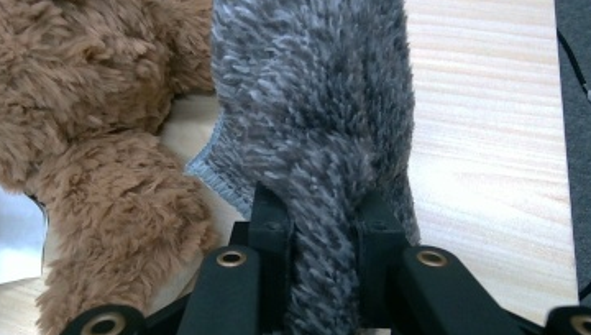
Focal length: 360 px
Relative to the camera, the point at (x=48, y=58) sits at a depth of 164 millimeters.
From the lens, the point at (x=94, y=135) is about 187 millimeters away.
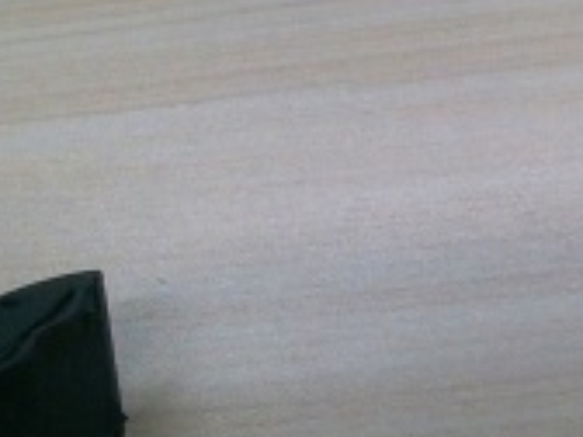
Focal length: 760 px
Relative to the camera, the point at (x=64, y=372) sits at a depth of 80 millimeters.
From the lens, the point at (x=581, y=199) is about 109 millimeters away.
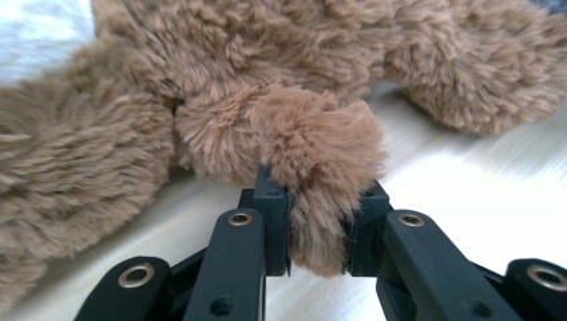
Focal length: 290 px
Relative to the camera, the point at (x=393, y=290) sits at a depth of 72 millimeters.
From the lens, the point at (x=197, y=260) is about 68 millimeters away.
